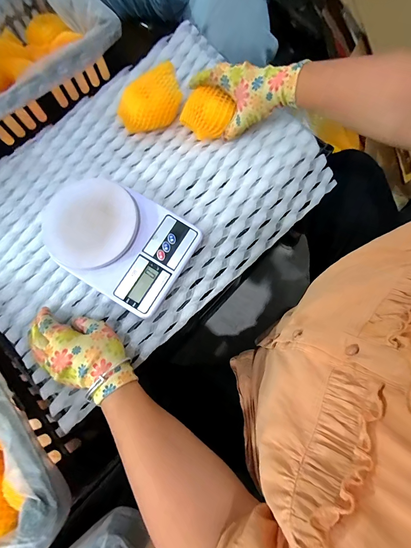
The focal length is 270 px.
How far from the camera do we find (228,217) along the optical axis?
41.6 centimetres

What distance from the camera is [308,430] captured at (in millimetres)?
200

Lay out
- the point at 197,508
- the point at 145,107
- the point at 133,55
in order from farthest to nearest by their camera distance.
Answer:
1. the point at 133,55
2. the point at 145,107
3. the point at 197,508

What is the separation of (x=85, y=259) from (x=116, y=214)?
77 millimetres

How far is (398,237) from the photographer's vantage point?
9.68 inches

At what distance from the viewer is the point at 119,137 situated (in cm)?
46.8

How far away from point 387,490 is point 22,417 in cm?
38.4

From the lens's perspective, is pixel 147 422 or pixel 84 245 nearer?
pixel 147 422

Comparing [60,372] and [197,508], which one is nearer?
[197,508]

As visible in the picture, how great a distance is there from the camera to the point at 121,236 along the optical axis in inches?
14.83

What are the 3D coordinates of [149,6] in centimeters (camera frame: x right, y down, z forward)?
(-15.6, -74.2, 73.9)

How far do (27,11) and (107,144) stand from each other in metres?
0.488

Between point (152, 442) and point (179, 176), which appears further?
point (179, 176)

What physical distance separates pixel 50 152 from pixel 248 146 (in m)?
0.336

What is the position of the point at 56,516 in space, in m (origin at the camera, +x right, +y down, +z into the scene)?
(-0.159, 0.259, 0.284)

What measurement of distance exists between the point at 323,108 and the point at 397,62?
0.296 ft

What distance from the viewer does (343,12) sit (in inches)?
27.72

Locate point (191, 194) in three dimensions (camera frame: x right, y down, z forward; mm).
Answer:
(-23, -130, 435)

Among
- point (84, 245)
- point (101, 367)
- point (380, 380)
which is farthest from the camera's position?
point (84, 245)

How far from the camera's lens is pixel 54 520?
0.925 ft

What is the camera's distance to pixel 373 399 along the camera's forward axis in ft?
0.602

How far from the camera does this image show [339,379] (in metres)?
0.212

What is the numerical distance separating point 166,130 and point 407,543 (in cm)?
54.0
